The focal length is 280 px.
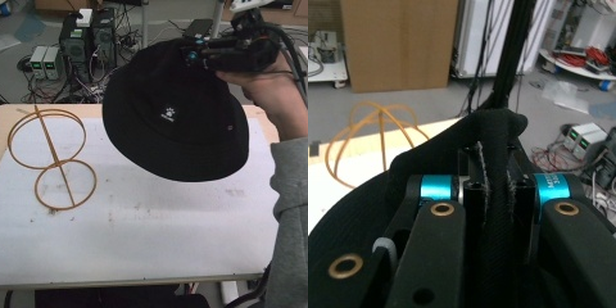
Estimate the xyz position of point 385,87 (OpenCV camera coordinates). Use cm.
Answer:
(-57.6, -49.8, 209.1)

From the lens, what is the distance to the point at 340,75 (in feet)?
6.62

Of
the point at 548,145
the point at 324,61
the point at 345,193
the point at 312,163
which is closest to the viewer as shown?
the point at 345,193

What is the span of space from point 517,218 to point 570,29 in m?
3.36

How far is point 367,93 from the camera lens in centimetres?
206.3

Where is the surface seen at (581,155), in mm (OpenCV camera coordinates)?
(772, 12, 1805)

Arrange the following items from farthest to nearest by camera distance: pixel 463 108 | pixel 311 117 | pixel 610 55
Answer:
1. pixel 610 55
2. pixel 311 117
3. pixel 463 108

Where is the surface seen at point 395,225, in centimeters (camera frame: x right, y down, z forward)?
(-1.7, 1.8, 7.1)

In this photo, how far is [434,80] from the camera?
87.07 inches

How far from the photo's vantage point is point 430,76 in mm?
2181

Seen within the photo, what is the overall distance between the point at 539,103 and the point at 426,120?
102.8cm

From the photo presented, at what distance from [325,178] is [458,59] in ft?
5.89

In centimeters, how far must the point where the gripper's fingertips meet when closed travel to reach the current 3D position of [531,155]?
177.4

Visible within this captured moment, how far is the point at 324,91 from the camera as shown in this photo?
196.7 centimetres

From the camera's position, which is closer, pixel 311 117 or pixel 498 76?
pixel 498 76

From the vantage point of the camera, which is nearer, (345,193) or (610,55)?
(345,193)

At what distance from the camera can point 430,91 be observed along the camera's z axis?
222.0 centimetres

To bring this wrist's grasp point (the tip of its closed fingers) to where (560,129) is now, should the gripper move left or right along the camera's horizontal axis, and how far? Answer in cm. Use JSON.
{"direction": "right", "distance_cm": 73.7}

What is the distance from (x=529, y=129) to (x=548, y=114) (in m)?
0.30

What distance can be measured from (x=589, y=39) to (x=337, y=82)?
245.2 centimetres

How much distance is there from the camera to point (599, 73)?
8.867ft

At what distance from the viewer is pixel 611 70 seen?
2.77m

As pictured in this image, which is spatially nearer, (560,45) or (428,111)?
(428,111)

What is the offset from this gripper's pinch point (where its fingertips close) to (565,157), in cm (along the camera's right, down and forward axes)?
(67.5, 1.5, 174.2)

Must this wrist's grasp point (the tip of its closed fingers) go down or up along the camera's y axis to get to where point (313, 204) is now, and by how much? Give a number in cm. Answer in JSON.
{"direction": "down", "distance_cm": 9.3}

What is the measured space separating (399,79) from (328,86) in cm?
51.4

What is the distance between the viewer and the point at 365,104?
192.7 cm
